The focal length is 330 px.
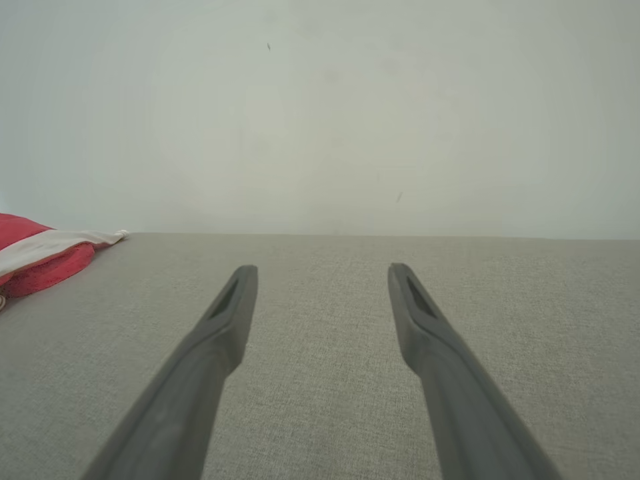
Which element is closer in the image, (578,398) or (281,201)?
(578,398)

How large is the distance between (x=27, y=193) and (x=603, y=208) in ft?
4.034

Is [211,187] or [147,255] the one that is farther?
[211,187]

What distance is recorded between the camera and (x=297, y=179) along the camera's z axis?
59.8cm

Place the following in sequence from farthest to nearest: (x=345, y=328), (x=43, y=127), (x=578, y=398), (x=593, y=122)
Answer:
(x=43, y=127)
(x=593, y=122)
(x=345, y=328)
(x=578, y=398)

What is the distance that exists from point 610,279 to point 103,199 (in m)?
0.922

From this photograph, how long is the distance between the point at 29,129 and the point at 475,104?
934 millimetres

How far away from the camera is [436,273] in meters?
0.304

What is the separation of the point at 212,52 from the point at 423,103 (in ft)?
1.150

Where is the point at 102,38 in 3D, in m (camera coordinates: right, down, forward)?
(-0.392, -0.364, 0.617)

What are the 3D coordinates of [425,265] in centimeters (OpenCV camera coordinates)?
(10.6, 2.6, 32.2)

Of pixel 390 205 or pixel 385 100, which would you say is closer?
pixel 385 100

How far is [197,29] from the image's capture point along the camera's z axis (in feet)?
1.807

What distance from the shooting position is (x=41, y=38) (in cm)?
66.1

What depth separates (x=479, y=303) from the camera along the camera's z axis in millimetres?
254

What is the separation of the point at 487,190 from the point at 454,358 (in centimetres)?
49.5

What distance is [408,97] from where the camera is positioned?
1.593ft

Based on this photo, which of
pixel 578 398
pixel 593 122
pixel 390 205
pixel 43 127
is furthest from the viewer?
pixel 43 127

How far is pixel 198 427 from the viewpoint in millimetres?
66

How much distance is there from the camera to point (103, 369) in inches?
9.92

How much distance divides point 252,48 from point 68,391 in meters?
0.513

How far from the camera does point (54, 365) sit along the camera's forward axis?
0.880 feet

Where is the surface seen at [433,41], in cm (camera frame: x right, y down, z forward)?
(15.4, -26.7, 44.8)
